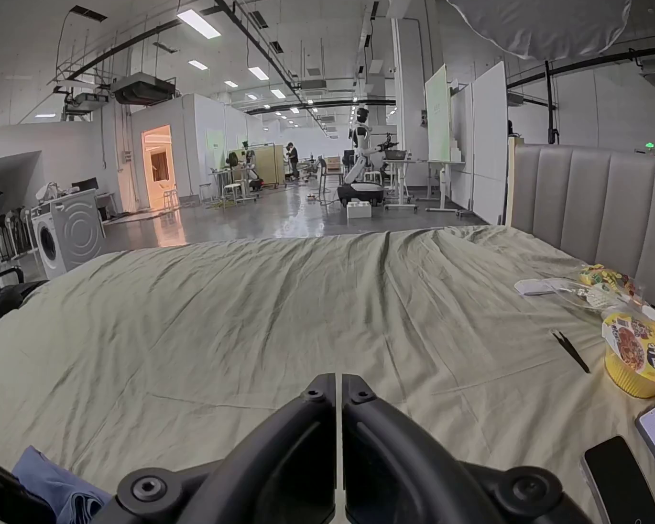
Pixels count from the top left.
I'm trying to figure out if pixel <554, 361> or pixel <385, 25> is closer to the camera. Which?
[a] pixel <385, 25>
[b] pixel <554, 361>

[b] pixel <554, 361>

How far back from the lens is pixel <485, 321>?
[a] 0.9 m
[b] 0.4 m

[b] 0.4 m

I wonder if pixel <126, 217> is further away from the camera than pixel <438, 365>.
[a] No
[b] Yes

[b] Yes

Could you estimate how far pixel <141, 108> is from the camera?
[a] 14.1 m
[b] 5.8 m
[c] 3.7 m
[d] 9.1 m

[b] 5.8 m

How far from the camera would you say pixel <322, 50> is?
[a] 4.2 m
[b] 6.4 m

[b] 6.4 m

